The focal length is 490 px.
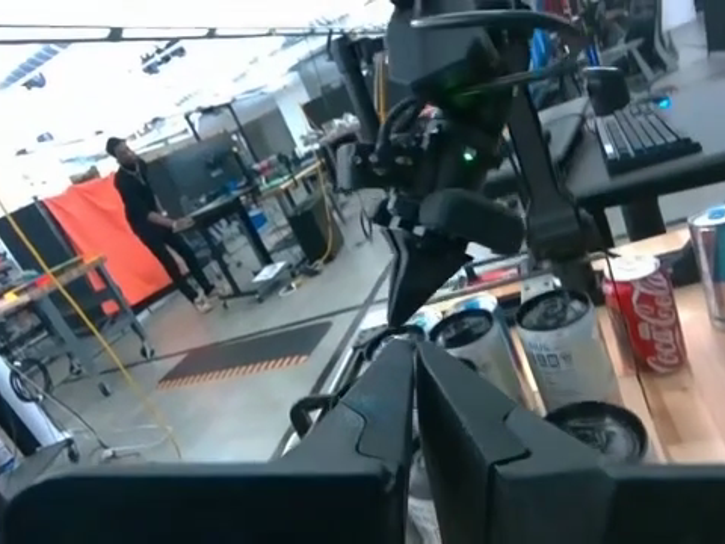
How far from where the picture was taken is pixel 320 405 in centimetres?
71.2

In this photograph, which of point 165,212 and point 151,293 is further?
point 151,293

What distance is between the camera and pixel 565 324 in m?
0.33

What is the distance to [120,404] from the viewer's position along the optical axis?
354.3 centimetres

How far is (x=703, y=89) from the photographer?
120.9 centimetres

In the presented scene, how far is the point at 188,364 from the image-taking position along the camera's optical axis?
12.180ft

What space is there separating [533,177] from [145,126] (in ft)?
16.89

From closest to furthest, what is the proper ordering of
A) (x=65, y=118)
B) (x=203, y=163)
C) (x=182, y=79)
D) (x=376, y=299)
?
1. (x=376, y=299)
2. (x=203, y=163)
3. (x=65, y=118)
4. (x=182, y=79)

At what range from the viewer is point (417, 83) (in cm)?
30.1

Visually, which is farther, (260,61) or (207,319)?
(260,61)

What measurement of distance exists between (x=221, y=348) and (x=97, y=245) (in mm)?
2057

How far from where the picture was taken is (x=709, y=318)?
0.57 meters

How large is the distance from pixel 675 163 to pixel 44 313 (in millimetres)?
4380

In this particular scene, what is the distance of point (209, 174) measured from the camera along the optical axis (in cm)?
428.5

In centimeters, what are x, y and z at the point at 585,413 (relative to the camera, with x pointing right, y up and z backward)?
(11.5, -7.3, -24.9)

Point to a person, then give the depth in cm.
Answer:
(147, 197), 436.0 cm

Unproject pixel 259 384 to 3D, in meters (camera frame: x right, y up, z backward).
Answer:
(-0.623, -0.678, -2.947)

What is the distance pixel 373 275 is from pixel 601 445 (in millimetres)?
3593
